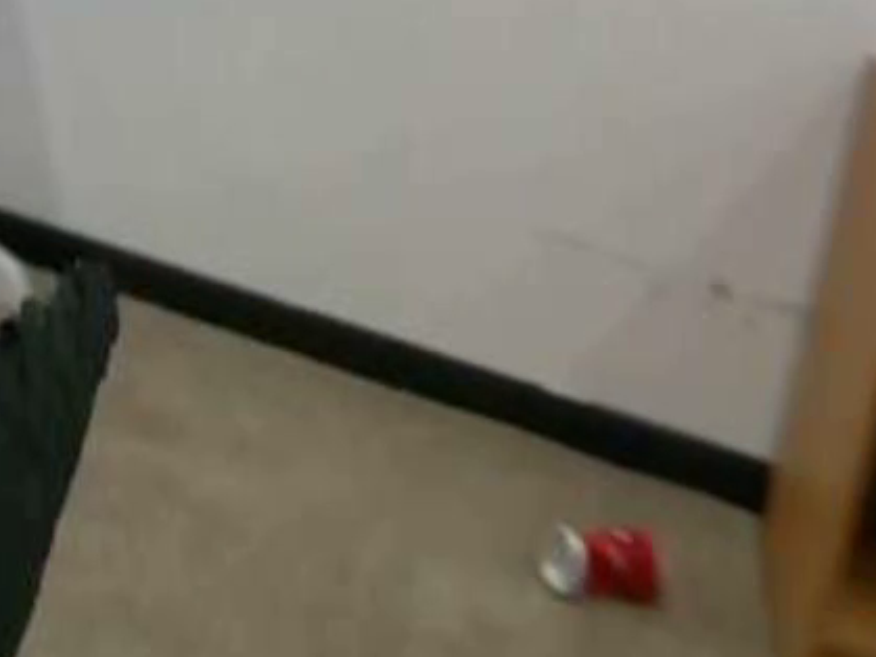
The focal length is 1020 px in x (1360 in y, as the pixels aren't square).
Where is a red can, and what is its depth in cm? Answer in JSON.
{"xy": [609, 559], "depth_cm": 103.6}
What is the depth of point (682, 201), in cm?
119.4
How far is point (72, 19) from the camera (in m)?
1.302
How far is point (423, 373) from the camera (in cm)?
130.0
